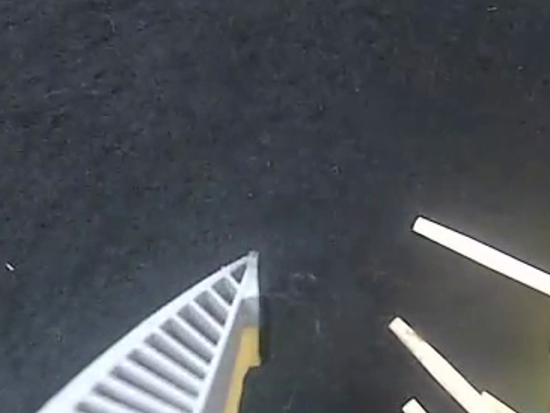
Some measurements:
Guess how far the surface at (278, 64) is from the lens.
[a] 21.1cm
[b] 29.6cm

a

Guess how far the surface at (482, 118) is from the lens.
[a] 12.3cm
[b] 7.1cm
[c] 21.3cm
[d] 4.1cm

c

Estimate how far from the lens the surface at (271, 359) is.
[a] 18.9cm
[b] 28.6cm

a

